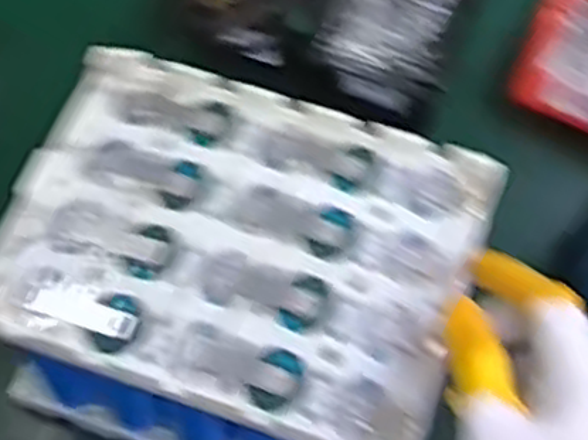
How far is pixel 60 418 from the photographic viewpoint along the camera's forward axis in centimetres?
62.5

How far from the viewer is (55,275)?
0.506m

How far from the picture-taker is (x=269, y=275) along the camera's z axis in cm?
50.8

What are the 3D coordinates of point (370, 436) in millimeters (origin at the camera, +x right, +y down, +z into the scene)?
(36, 102, 462)

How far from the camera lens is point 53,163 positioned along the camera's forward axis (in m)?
0.530

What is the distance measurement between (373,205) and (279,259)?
0.063 metres

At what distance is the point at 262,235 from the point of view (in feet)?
1.695

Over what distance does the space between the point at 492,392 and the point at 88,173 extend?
26.3 cm

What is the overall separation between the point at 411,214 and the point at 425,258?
2.9 centimetres

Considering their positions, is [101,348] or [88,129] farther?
[88,129]

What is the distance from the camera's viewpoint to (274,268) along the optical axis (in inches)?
20.01

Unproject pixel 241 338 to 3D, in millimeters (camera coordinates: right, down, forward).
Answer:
(-26, 60, 489)

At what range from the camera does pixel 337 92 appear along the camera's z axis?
719 mm

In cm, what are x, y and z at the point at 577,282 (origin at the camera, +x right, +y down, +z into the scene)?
(19.8, 4.3, 67.5)

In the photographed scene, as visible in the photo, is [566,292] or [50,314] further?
[50,314]

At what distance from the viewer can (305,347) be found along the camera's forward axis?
1.585ft

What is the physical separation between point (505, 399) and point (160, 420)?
26.7 centimetres

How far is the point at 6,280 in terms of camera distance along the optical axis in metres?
0.501

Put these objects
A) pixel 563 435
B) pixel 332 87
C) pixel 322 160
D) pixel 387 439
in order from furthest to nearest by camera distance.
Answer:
pixel 332 87
pixel 322 160
pixel 387 439
pixel 563 435

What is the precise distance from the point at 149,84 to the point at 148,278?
4.83 inches

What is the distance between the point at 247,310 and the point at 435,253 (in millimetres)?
105

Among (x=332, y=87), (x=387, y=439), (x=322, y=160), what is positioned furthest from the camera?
(x=332, y=87)

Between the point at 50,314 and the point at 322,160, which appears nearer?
the point at 50,314
